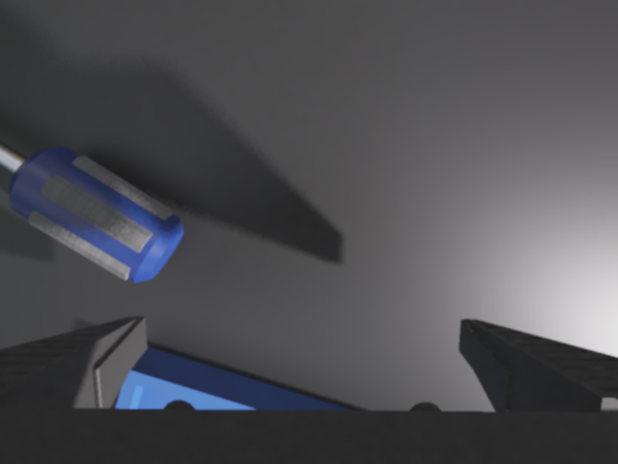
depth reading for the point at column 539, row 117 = 12.4 centimeters
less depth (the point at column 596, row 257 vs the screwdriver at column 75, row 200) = The screwdriver at column 75, row 200
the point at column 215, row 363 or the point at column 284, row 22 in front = The point at column 284, row 22
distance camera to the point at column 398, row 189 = 12.9 centimeters
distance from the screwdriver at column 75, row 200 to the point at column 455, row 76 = 11.6 centimeters
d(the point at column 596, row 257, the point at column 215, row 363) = 13.4 centimeters
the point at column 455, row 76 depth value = 12.1 centimeters
